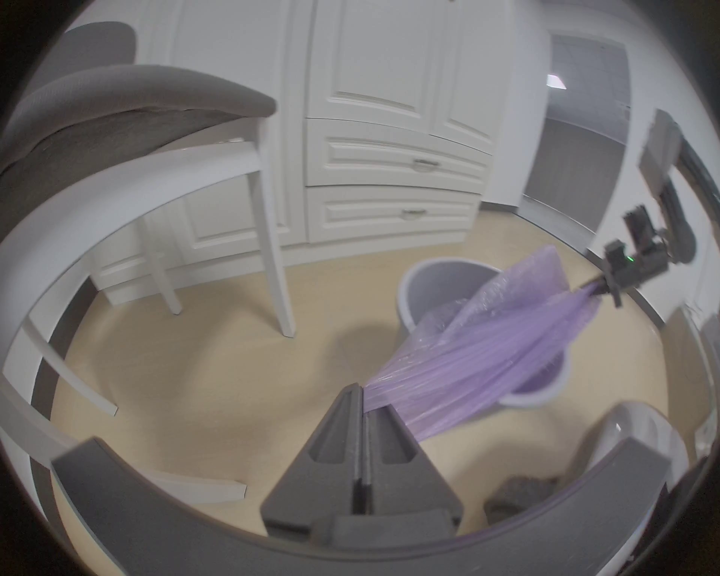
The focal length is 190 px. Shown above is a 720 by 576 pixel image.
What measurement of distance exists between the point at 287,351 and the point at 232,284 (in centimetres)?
33.0

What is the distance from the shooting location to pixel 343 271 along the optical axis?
0.650m

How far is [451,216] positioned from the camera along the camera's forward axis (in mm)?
779

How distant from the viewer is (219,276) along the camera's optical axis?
21.89 inches

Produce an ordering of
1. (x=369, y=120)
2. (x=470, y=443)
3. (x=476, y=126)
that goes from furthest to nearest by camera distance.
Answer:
(x=476, y=126)
(x=369, y=120)
(x=470, y=443)

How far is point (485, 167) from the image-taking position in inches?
26.09

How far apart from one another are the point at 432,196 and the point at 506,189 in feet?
5.573

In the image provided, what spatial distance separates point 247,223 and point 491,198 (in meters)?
2.072

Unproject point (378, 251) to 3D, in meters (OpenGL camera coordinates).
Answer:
(0.076, 0.149, -0.766)

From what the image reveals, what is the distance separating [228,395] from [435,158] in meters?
0.880

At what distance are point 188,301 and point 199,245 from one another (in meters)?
0.175

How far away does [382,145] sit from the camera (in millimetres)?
489

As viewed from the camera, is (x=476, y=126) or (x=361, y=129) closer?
(x=361, y=129)

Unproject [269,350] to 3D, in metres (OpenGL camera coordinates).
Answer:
(-0.200, -0.136, -0.395)

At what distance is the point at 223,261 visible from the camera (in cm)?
53.0

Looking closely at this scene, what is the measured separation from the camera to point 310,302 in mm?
524

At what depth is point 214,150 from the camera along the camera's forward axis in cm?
12.6

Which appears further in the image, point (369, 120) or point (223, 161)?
point (369, 120)

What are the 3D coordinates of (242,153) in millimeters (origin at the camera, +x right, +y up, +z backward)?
(-132, 153, -170)

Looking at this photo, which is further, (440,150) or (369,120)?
(440,150)

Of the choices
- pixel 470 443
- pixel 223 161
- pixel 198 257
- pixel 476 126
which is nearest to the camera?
pixel 223 161

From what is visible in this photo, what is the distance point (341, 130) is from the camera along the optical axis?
42.7 centimetres

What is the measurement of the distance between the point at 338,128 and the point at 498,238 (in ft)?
3.804
